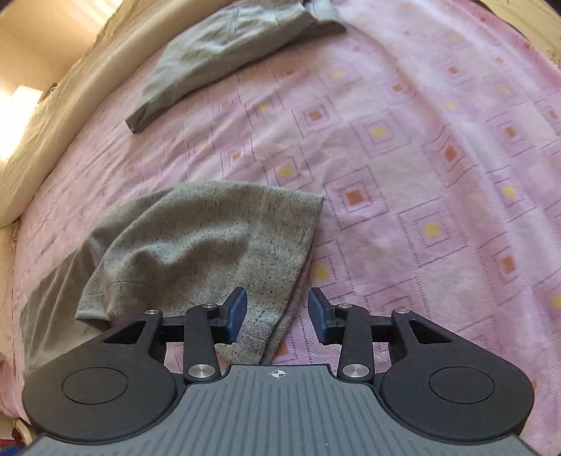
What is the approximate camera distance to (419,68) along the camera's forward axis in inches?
6.65

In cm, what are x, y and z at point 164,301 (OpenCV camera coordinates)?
(-9.4, 5.5, 19.6)

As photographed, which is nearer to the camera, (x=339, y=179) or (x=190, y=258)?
(x=339, y=179)

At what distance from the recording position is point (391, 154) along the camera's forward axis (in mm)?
160

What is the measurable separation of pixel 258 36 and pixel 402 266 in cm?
28.4

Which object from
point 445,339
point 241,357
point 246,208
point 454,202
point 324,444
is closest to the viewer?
point 324,444

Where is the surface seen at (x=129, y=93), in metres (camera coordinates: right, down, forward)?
(-0.312, -0.297, 0.425)

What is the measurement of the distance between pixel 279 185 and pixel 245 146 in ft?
0.187

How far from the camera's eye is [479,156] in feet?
0.428

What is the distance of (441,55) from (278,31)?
179 mm

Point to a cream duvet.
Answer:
(52,133)

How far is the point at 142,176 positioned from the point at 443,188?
0.308 m

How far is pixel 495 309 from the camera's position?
0.104 meters

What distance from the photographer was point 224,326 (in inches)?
3.34

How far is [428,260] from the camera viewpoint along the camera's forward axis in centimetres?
13.2

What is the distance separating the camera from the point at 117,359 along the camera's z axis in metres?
0.055

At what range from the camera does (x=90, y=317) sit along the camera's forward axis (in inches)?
7.67

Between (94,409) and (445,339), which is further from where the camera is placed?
(445,339)
